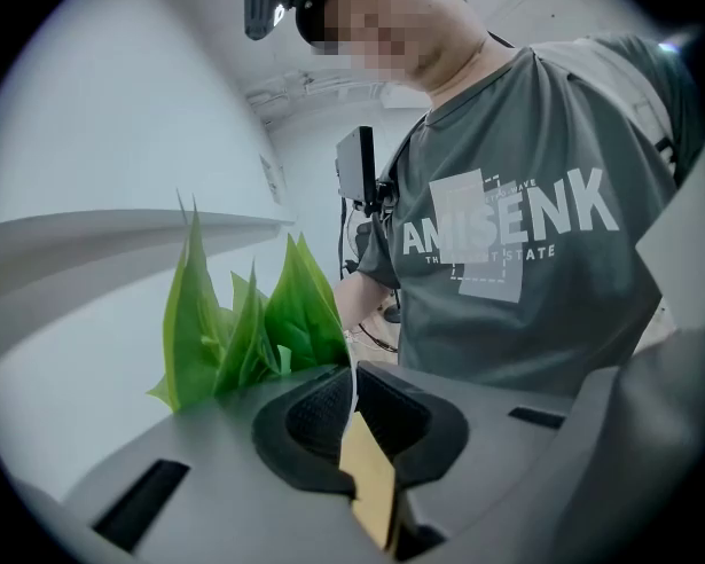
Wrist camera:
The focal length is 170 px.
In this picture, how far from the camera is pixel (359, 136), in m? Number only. 0.161
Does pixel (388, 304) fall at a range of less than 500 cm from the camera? yes
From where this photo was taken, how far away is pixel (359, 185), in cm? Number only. 20.1
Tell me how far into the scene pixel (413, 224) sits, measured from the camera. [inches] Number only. 6.8
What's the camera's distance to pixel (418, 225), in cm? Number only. 16.7
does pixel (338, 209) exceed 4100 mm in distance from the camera no
